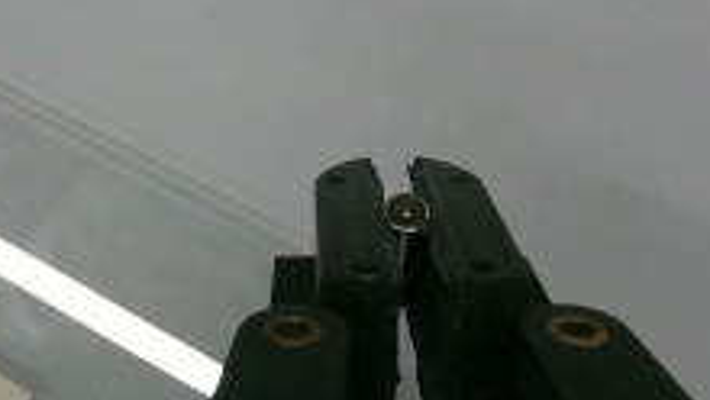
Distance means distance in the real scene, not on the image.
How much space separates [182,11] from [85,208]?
0.192 feet

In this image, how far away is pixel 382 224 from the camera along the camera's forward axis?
8.6cm

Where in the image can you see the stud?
[408, 214]

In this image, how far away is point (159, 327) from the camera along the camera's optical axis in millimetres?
147

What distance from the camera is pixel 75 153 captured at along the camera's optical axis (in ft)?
0.535

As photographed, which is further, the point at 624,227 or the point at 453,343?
the point at 624,227

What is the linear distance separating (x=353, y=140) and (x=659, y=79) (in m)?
0.077

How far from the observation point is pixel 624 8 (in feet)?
0.597

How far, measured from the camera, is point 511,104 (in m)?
0.170

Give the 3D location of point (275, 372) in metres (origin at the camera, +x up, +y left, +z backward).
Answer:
(-0.016, 0.007, -0.064)

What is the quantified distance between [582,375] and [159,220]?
11.2 cm

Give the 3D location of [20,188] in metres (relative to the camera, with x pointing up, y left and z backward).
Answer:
(0.003, 0.077, -0.159)

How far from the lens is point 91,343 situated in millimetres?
145

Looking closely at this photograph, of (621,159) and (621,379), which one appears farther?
(621,159)

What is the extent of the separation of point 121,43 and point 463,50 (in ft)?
0.285

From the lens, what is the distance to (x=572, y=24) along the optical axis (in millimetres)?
179

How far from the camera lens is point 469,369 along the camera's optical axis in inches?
3.03

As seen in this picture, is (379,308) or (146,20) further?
(146,20)
